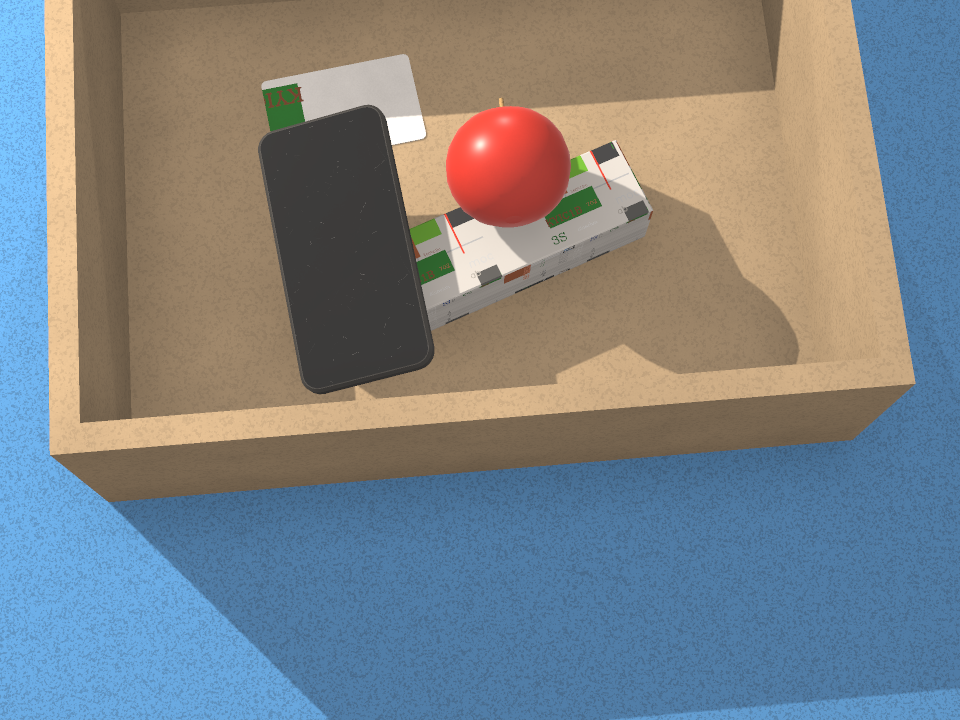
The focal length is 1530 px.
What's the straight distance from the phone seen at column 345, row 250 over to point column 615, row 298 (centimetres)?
15.5
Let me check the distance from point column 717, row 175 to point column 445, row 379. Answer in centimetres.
19.4
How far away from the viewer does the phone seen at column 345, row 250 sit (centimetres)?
79.0
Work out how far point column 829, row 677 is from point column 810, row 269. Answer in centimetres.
21.7
